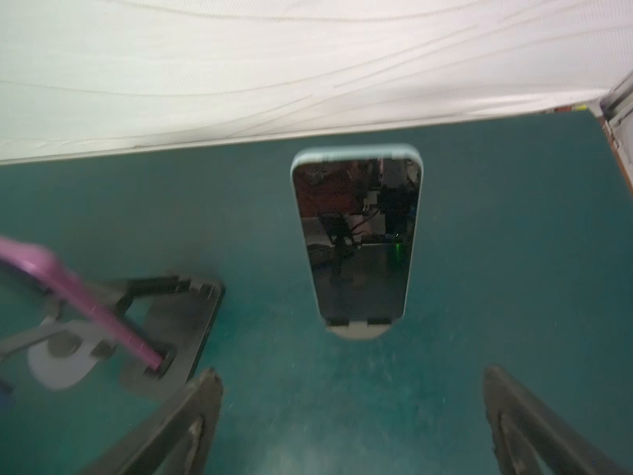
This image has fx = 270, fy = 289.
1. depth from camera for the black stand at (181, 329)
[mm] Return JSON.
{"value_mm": 308}
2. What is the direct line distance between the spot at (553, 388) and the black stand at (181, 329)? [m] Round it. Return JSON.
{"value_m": 0.38}
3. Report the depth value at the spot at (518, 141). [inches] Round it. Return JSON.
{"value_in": 12}
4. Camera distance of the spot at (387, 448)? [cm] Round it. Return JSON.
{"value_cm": 25}
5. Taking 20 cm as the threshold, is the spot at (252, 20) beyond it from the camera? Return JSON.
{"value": true}
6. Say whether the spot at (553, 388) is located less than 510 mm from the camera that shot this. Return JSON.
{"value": true}
